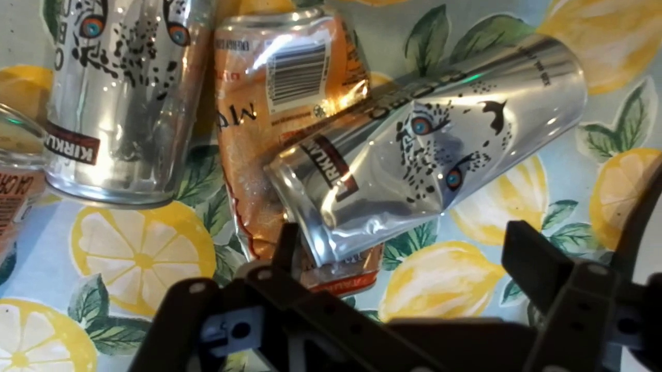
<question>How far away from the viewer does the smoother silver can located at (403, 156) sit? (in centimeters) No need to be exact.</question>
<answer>16 cm</answer>
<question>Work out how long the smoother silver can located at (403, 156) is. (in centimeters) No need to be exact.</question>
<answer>14 cm</answer>
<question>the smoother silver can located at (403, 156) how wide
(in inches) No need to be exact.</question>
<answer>2 in</answer>
